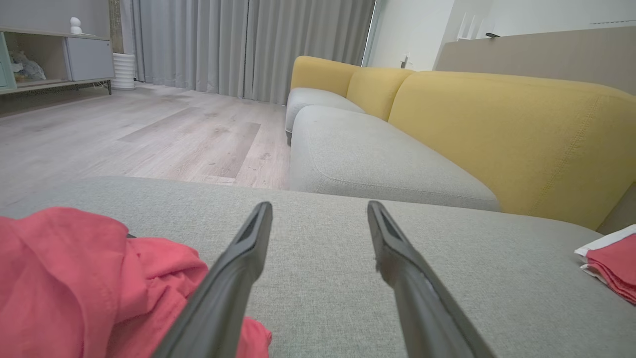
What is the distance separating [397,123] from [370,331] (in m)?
1.450

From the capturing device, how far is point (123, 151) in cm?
122.8

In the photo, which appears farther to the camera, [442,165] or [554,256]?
[442,165]

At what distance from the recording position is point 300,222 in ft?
1.002

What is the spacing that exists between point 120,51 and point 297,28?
199.5 centimetres

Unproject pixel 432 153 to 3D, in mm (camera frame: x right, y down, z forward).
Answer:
(426, -136, 907)

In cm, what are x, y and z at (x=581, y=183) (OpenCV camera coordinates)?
(67.1, -1.8, 59.1)

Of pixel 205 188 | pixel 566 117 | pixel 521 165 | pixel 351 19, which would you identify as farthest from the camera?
pixel 351 19

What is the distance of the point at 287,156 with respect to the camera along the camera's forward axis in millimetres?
1606

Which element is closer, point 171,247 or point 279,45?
point 171,247

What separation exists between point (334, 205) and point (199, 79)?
3528mm

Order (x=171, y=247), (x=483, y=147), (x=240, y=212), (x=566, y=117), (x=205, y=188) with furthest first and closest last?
(x=483, y=147) > (x=566, y=117) > (x=205, y=188) > (x=240, y=212) > (x=171, y=247)

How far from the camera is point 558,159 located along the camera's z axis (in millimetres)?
597

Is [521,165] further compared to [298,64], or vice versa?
[298,64]

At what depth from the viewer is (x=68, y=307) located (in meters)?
0.101

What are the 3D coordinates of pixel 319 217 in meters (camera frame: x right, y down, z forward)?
(0.001, 0.037, 0.327)

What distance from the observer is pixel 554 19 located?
116.0cm

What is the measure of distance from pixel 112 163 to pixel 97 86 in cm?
200.4

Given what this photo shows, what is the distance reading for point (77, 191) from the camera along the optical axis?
12.07 inches

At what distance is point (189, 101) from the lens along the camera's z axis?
251.6 cm

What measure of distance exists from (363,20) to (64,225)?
379.5cm

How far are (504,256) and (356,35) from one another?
358.6 cm

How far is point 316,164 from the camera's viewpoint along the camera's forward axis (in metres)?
0.643
